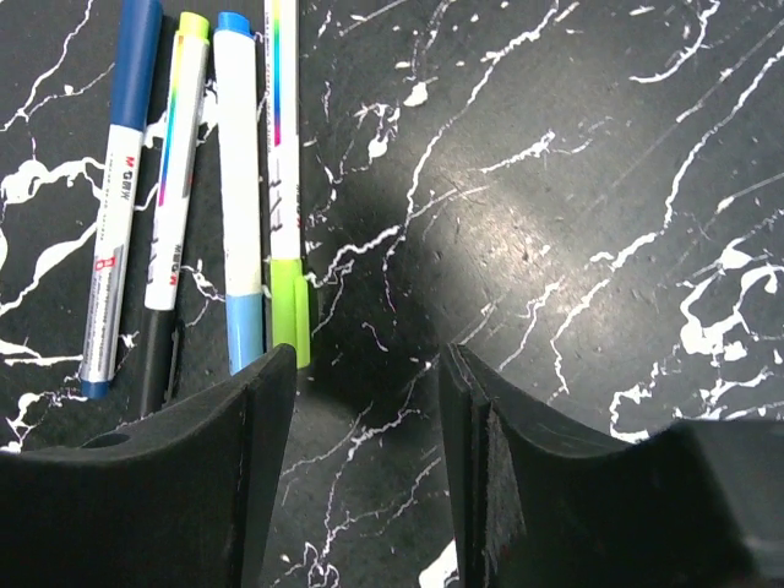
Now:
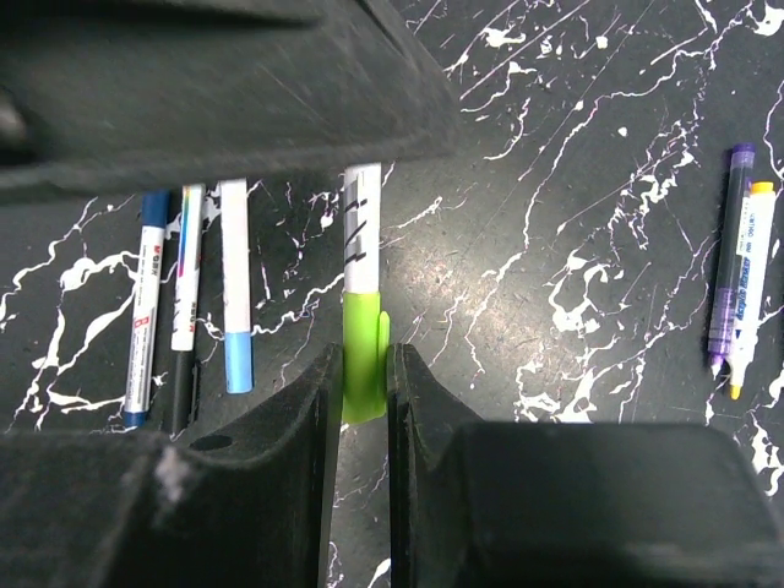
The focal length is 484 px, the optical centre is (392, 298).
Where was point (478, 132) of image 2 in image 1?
[630, 34]
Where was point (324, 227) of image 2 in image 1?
[372, 157]
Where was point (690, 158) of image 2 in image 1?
out of view
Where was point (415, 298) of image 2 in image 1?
[490, 278]
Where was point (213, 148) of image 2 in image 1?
moved
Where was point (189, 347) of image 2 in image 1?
[168, 305]
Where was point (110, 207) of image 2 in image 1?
[69, 89]
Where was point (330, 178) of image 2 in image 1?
[390, 82]
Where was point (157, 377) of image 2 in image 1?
[127, 337]
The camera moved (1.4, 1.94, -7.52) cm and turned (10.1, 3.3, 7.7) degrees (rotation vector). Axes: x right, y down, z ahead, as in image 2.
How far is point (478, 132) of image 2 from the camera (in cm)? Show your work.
Match in image 1: (630, 34)
Lens distortion: small
With the camera's turn undone = (630, 34) rotated by (-10.1, -3.3, -7.7) degrees = (551, 116)
Disparity in x = 551 - 478 = 73 px
Pixels from centre = 551 - 392 = 159 px
Depth = (focal length * move right - pixels from centre * move ahead) / disparity = (484 * 1.4 - 159 * (-7.52)) / 73 = (677.6 - (-1195.68)) / 73 = 1873.28 / 73 = 25.7 cm
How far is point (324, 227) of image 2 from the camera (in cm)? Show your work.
Match in image 1: (372, 157)
Lens distortion: small
With the camera's turn undone = (372, 157) rotated by (-10.1, -3.3, -7.7) degrees = (333, 251)
Disparity in y = 251 - 227 = 24 px
Pixels from centre = 251 - 298 = -47 px
Depth = (focal length * move down - pixels from centre * move ahead) / disparity = (484 * 1.94 - (-47) * (-7.52)) / 24 = (938.96 - 353.44) / 24 = 585.52 / 24 = 24.4 cm
